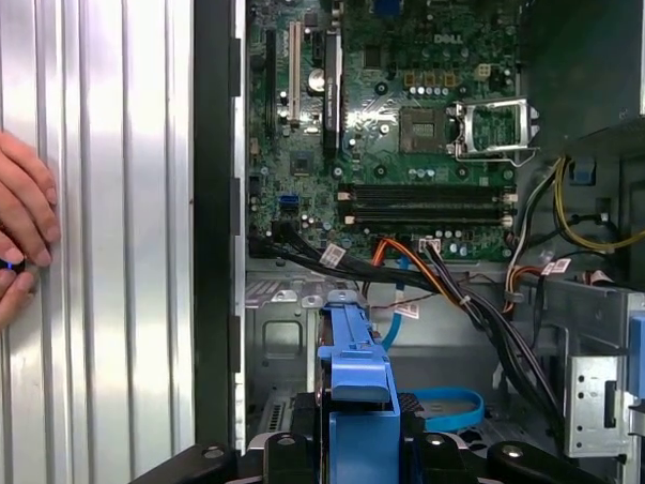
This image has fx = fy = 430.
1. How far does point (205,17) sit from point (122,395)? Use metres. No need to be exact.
About 0.35 metres, straight-line.
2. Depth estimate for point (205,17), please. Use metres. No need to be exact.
It's roughly 0.23 metres from the lens.
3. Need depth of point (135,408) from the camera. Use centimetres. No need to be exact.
Depth: 40 centimetres.
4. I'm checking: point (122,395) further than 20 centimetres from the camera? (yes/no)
Yes
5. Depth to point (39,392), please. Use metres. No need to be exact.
It's about 0.40 metres away.
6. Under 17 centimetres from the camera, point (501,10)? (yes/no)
No
